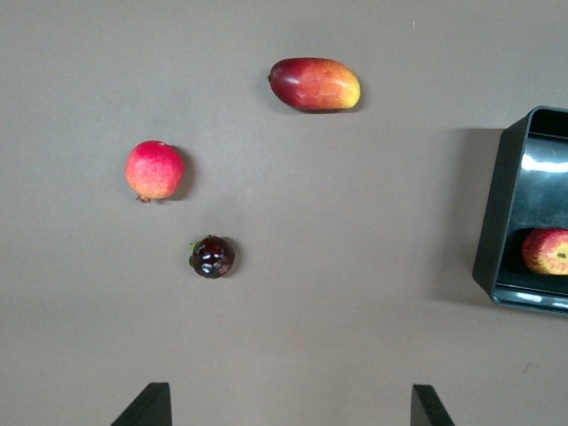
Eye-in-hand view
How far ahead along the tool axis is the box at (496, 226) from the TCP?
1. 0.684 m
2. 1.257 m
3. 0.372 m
3
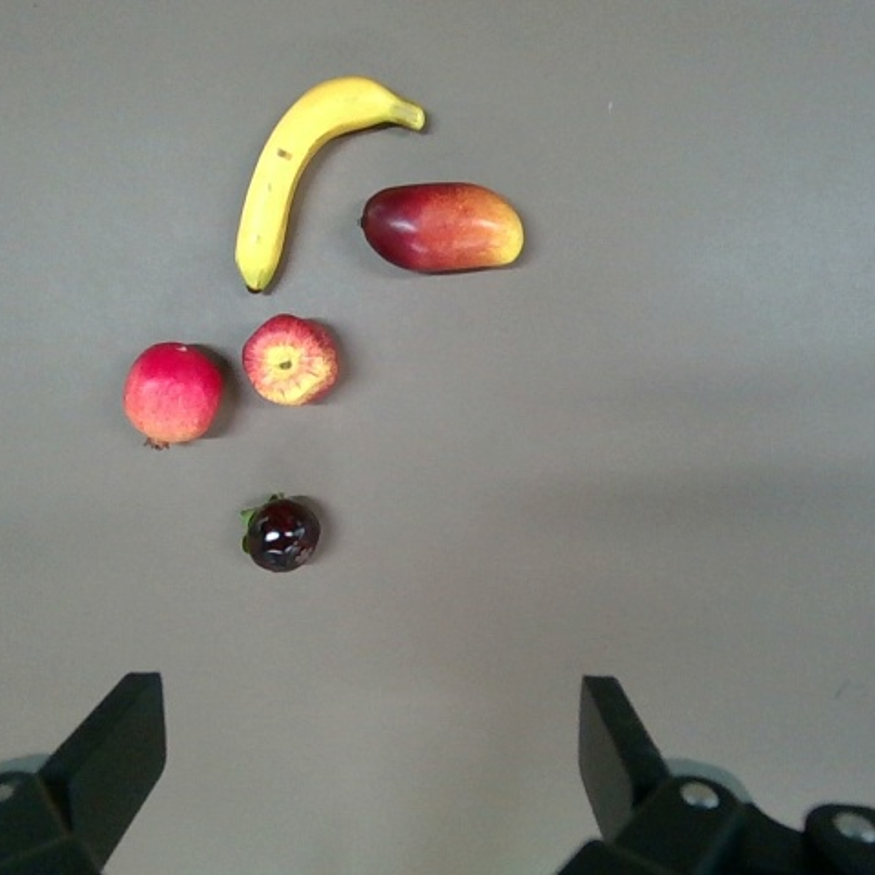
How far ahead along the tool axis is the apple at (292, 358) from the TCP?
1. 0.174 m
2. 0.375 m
2
